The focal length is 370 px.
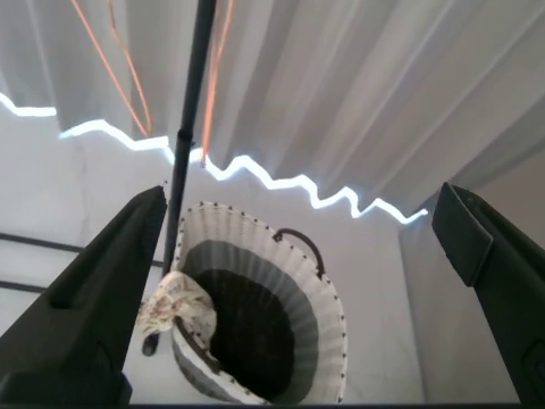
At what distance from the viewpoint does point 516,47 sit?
998 mm

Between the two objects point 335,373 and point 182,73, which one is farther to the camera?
point 182,73

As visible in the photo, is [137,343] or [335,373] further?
[137,343]

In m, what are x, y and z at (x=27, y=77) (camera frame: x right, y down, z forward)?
(-0.828, -0.429, 1.232)

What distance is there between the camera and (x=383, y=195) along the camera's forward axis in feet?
5.080

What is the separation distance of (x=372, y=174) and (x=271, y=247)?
703 mm

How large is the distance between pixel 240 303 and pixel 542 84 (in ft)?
3.695

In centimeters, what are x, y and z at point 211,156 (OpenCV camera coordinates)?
(-23.6, -18.9, 143.8)

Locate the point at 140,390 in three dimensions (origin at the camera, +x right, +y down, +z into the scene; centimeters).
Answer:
(-36.7, 51.6, 101.2)

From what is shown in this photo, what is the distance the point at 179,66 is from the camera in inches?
44.97

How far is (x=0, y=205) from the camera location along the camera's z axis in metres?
1.151

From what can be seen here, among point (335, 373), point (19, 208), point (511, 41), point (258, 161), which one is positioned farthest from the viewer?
point (258, 161)

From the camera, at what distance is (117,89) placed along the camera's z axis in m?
1.233

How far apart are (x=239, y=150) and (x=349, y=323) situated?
754 millimetres

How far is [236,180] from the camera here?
4.856 feet

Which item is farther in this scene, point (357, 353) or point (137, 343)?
point (357, 353)

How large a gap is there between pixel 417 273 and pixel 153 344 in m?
1.012

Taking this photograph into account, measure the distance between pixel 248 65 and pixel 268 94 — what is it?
0.128m

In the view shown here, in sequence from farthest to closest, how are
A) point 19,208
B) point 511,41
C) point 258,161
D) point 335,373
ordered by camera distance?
point 258,161 > point 19,208 > point 511,41 > point 335,373

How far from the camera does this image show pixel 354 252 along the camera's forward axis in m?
1.469

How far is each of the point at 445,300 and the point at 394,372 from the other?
31.0 cm

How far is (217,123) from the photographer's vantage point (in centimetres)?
130.9

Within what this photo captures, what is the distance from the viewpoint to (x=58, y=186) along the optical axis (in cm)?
123.7
